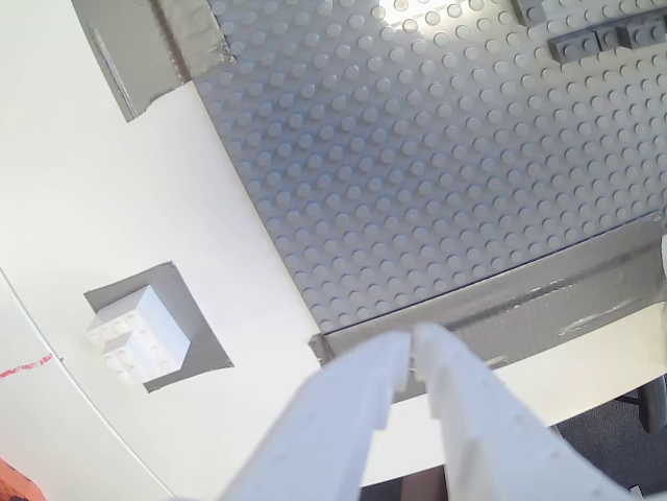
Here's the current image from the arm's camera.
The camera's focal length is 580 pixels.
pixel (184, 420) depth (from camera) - 25 cm
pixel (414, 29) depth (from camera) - 18 cm
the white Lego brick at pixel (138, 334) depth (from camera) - 21 cm
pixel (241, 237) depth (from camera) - 21 cm
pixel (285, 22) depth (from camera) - 18 cm
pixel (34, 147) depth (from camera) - 19 cm
